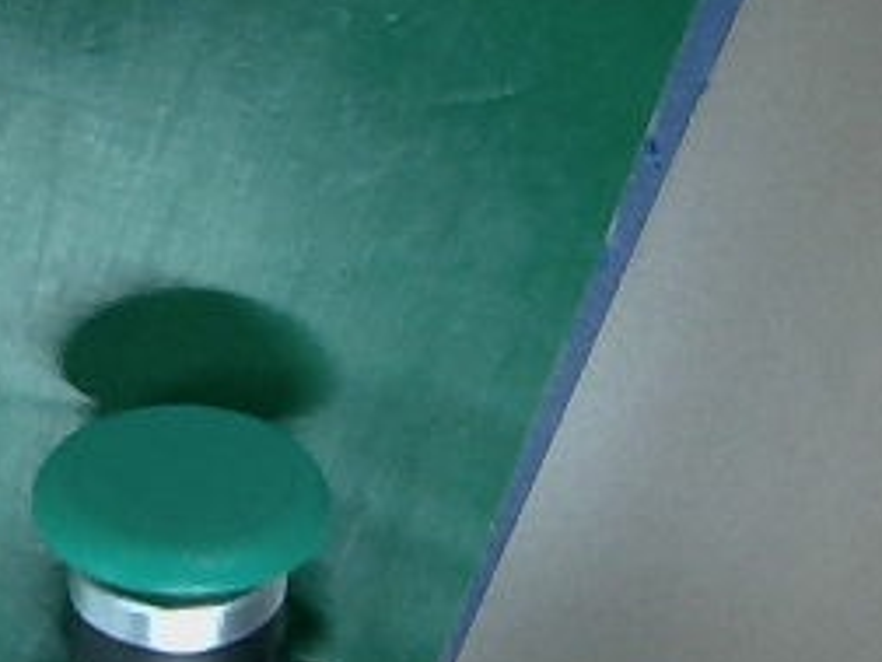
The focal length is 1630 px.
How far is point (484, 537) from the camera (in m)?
0.229
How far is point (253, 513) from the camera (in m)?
0.210
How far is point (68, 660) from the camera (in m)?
0.229
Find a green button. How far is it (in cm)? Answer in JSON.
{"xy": [176, 499], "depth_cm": 21.0}
